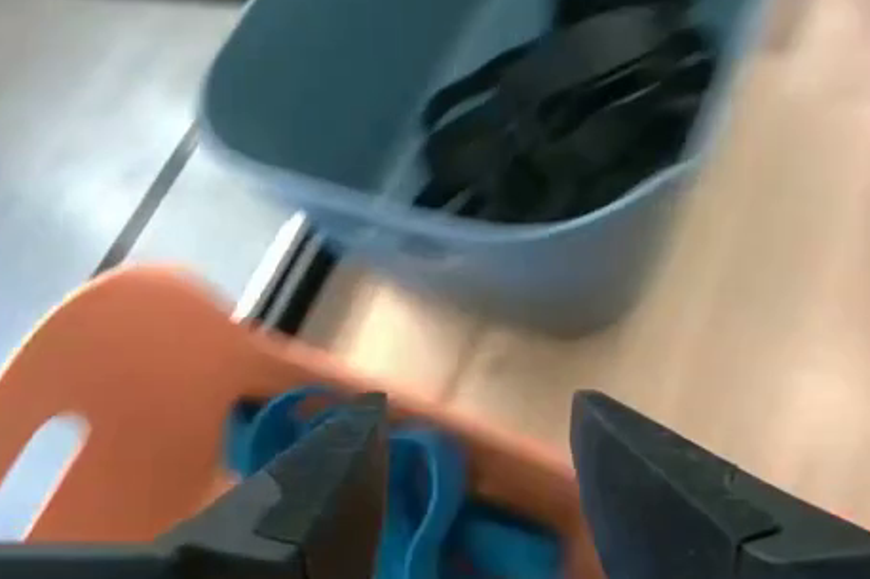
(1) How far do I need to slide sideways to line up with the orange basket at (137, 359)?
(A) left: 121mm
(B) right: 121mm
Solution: (A)
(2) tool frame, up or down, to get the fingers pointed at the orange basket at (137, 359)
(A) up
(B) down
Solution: (B)
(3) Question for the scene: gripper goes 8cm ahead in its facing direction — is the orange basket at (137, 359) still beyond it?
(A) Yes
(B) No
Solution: (A)
